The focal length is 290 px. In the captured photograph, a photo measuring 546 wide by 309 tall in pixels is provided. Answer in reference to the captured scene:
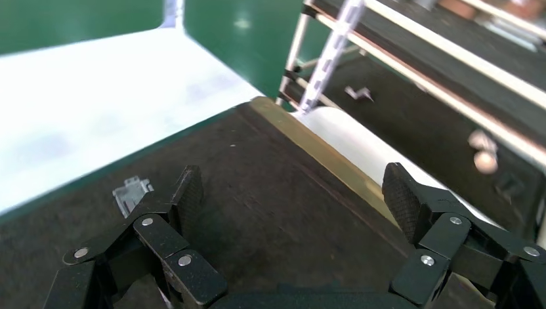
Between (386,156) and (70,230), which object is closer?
(70,230)

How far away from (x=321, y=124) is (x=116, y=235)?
468 mm

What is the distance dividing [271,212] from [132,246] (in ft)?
0.735

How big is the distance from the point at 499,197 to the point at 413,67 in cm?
76.2

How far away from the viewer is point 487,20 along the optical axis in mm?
1271

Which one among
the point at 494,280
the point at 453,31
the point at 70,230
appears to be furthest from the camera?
the point at 453,31

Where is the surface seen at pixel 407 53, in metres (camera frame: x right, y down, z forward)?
(0.417, -0.314, 0.883)

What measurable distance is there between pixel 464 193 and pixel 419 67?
59.2 centimetres

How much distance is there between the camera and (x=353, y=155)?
1.675 feet

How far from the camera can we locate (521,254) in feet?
0.291

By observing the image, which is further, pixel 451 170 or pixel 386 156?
pixel 451 170

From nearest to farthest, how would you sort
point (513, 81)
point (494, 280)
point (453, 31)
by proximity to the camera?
point (494, 280) < point (513, 81) < point (453, 31)

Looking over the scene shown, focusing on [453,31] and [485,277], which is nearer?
[485,277]

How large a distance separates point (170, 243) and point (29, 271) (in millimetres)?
210

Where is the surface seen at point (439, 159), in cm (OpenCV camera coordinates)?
(71.4, 2.0, 121.2)

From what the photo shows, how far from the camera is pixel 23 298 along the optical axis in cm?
20.9

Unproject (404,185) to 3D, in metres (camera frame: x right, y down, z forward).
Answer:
(0.063, 0.015, 0.135)

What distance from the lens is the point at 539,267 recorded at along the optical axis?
0.082 meters

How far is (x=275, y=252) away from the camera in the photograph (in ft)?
0.950

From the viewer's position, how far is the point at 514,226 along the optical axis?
1.118 metres

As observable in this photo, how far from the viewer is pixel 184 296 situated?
0.076 metres

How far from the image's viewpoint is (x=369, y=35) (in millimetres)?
944

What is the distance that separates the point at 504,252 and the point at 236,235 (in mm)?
233
